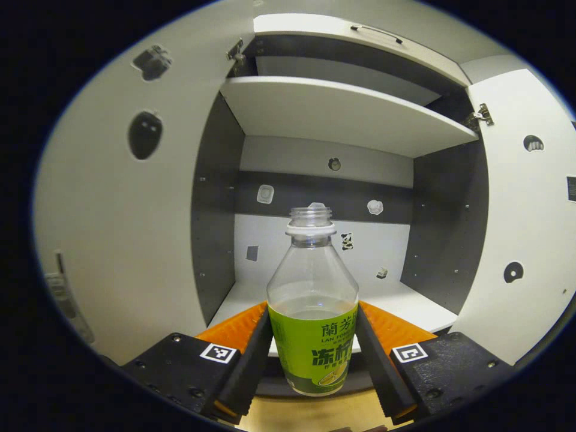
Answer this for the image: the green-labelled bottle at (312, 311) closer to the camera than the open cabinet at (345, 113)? Yes
